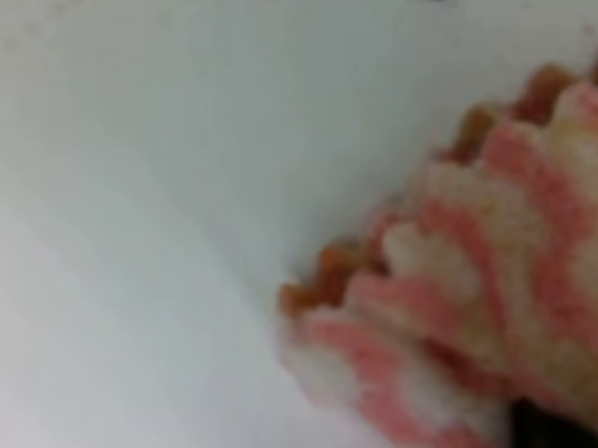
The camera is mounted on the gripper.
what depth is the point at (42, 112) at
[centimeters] about 13 centimetres
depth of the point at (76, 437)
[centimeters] about 13 centimetres
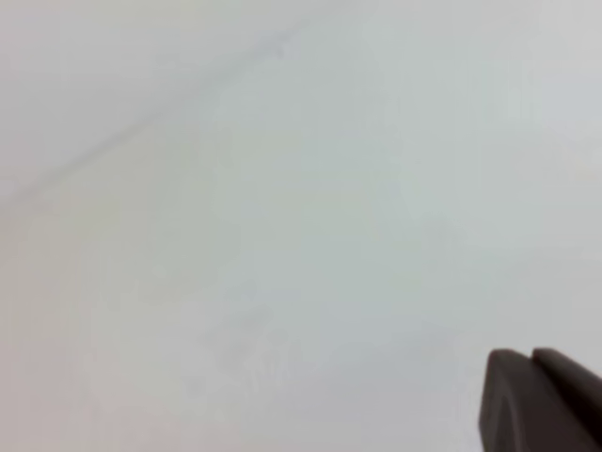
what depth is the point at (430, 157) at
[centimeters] about 42 centimetres
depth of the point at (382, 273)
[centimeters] about 36 centimetres
